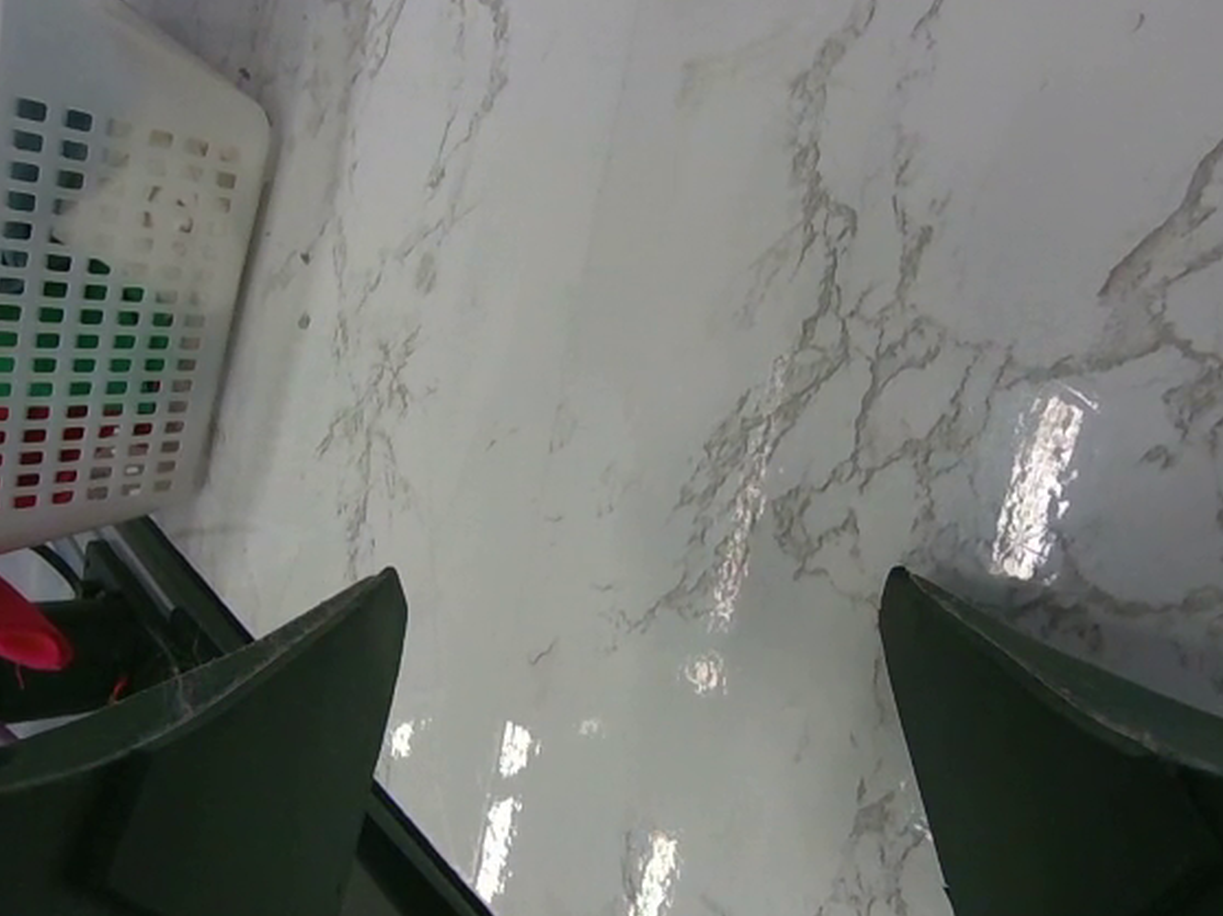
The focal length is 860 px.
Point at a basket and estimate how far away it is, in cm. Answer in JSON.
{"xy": [115, 152], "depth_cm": 30.7}
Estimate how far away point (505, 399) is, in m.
0.241
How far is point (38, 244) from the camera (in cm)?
30.1
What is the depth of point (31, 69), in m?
0.273
